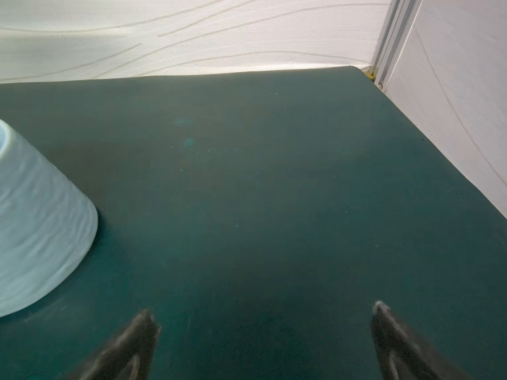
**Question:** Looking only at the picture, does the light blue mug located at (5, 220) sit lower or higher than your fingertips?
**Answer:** higher

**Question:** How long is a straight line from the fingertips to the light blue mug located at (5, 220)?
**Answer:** about 15.4 cm

